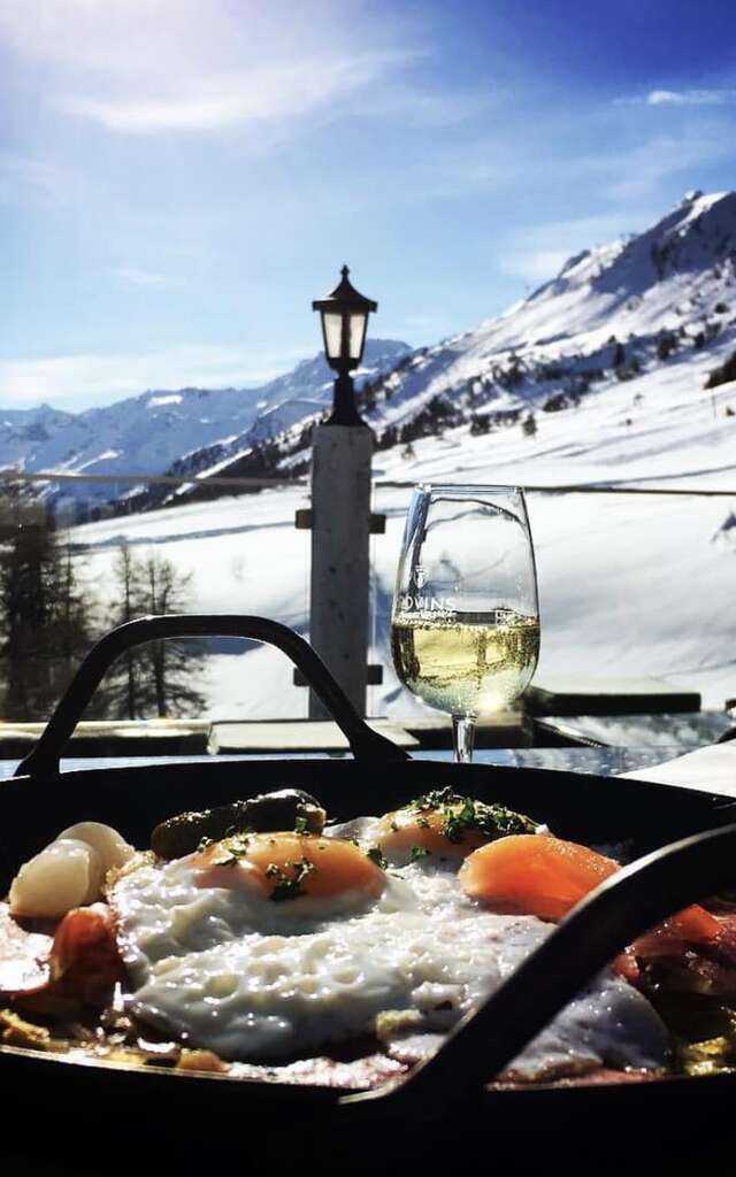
The image puts the pan handle at pixel (202,628) at a depth of twenty-one inches.
End to end, the fried egg at pixel (344,954) spans about five inches.
The z-distance from the camera to the wine glass at pixel (467,602) is twenty-six inches.
A grasp on the wine glass at pixel (467,602) requires a jaw opening of about two inches.
The fried egg at pixel (344,954) has a depth from the camera of sixteen inches.
